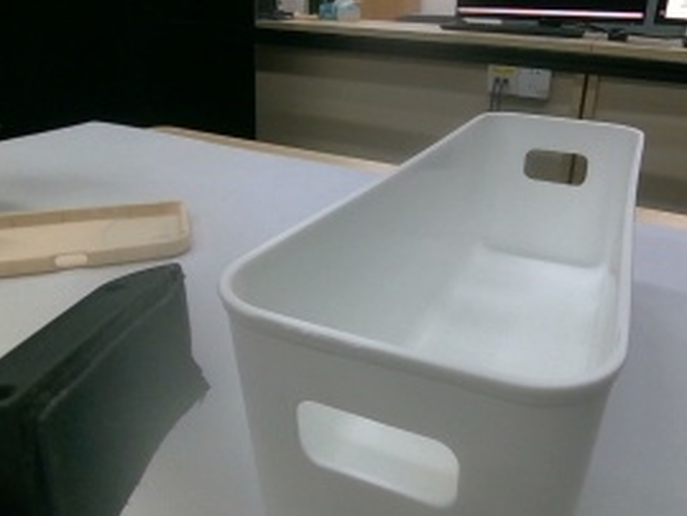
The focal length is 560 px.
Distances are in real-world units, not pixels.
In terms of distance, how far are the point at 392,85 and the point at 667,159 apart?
806mm

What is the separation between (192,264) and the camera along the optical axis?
1.225 ft

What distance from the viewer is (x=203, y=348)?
0.29m

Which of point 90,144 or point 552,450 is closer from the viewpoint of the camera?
point 552,450

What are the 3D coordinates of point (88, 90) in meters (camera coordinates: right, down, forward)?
(-0.705, -0.469, 1.629)

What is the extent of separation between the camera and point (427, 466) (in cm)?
21.2

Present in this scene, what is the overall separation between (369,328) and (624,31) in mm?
1655

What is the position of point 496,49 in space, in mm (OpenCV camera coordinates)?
(329, -445, 1143)

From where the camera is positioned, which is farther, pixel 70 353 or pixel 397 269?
pixel 397 269

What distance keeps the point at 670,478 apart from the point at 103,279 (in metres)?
0.32

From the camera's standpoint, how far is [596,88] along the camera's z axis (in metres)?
1.38

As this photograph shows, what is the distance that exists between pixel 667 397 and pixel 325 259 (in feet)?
0.58

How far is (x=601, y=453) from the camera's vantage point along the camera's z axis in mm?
218

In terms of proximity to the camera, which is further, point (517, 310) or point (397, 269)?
point (517, 310)

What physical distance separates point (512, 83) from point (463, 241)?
1.25m

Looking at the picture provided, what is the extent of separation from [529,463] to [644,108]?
1504mm

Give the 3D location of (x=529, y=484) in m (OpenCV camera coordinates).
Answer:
(0.040, 0.048, 0.114)

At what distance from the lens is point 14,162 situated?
586mm

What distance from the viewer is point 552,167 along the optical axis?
1.50 meters

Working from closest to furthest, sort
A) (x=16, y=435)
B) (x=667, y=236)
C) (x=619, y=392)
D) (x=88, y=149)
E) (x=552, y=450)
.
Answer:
(x=16, y=435) < (x=552, y=450) < (x=619, y=392) < (x=667, y=236) < (x=88, y=149)

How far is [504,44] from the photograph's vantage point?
3.709 feet

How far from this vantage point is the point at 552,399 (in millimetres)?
103

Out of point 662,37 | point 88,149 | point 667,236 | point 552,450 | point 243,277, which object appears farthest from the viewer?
point 662,37
